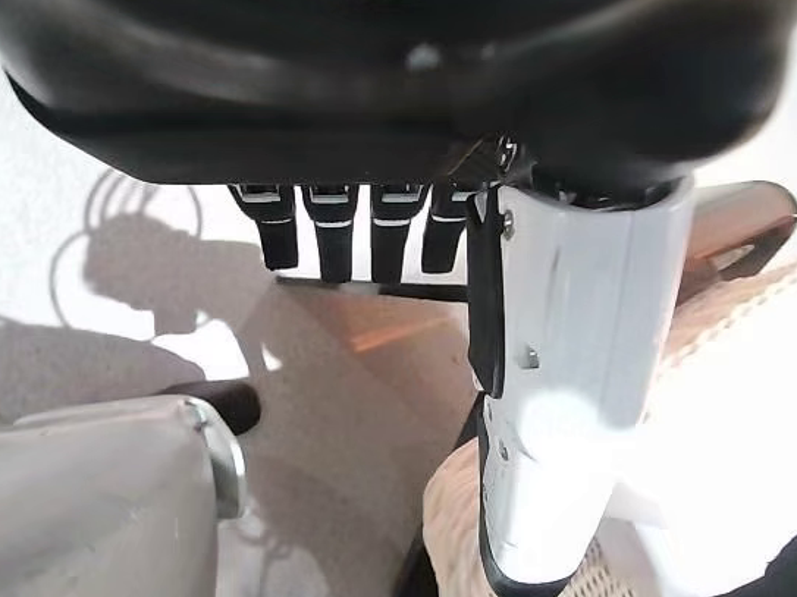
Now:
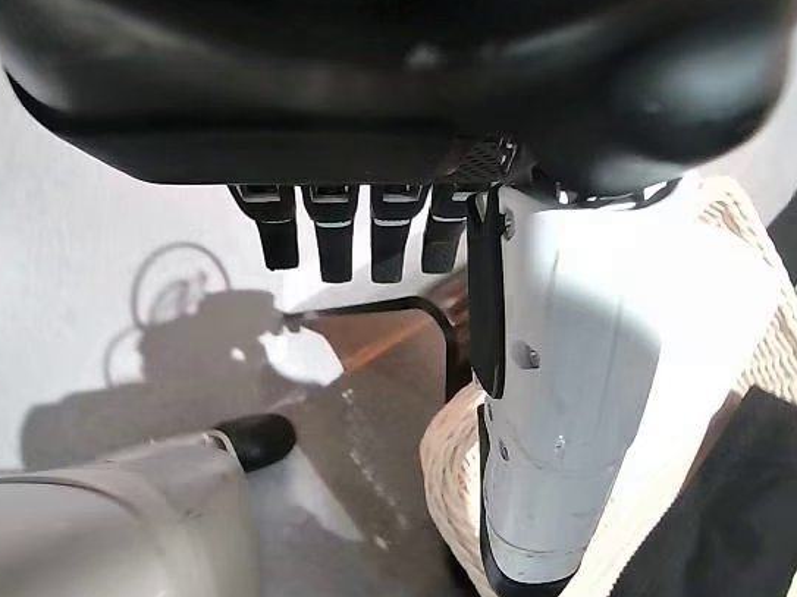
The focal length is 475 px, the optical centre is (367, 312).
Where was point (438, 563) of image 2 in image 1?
[385, 588]
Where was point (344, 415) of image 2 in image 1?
[321, 404]
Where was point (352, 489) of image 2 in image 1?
[309, 490]
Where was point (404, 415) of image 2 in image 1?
[384, 419]
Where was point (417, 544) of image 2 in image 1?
[366, 564]
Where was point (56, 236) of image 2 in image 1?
[21, 116]
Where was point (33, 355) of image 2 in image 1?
out of view
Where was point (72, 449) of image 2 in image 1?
out of view
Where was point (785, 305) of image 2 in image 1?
out of view
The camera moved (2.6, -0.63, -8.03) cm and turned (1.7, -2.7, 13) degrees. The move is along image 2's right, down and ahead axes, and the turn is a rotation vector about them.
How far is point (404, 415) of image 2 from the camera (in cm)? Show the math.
Match in image 1: (384, 419)
Lens distortion: small
Corrected for the turn = (384, 419) rotated by (-1.7, 2.7, -13) degrees = (432, 425)
Shift in x = 432 - 404 = 28 px
Pixels from centre = 432 - 367 = 65 px
Depth = (focal length * move right - pixels from centre * move ahead) / shift = (475 * 2.6 - 65 * (-8.03)) / 28 = (1235 - (-521.95)) / 28 = 1756.95 / 28 = 62.7 cm
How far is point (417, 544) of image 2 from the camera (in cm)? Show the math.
Match in image 1: (366, 564)
Lens distortion: small
Corrected for the turn = (366, 564) rotated by (-1.7, 2.7, -13) degrees = (448, 574)
Shift in x = 448 - 417 = 31 px
Pixels from centre = 448 - 367 = 81 px
Depth = (focal length * move right - pixels from centre * move ahead) / shift = (475 * 2.6 - 81 * (-8.03)) / 31 = (1235 - (-650.43)) / 31 = 1885.43 / 31 = 60.8 cm
